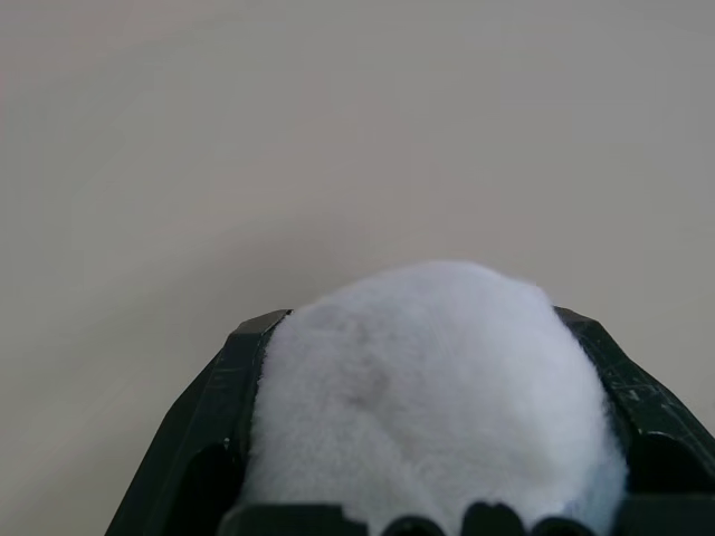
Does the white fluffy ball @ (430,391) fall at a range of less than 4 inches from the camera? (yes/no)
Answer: yes
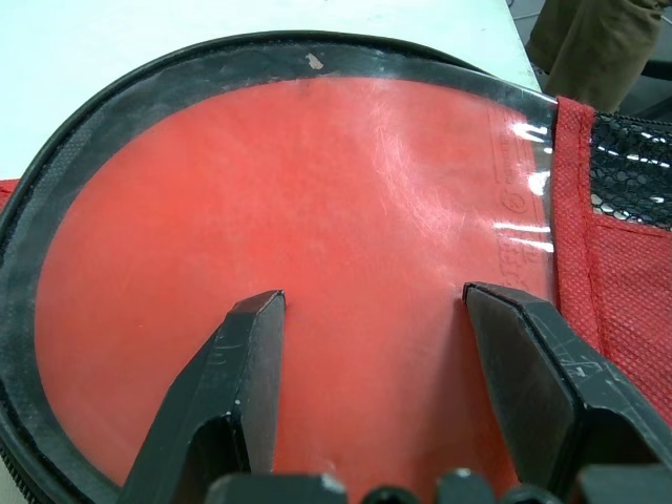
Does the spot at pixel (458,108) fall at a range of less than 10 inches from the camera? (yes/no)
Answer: yes
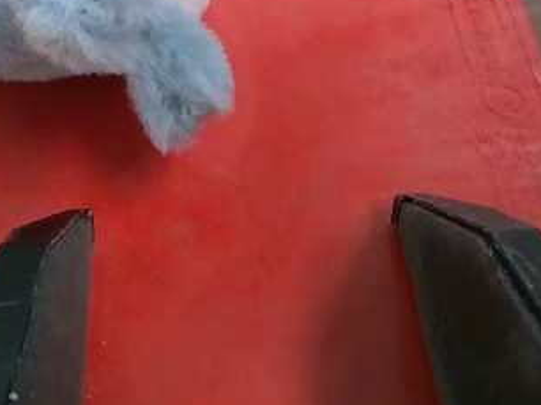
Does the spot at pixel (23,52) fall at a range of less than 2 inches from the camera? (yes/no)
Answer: no
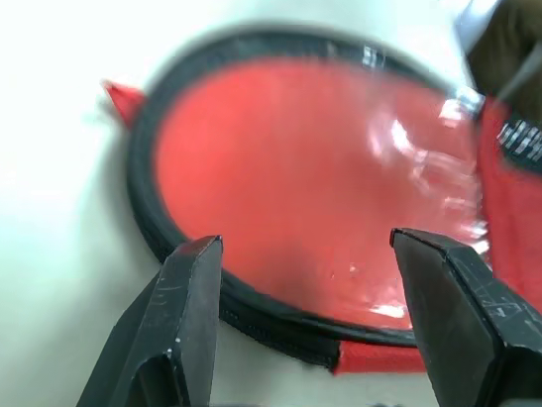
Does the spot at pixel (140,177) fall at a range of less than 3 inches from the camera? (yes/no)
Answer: no
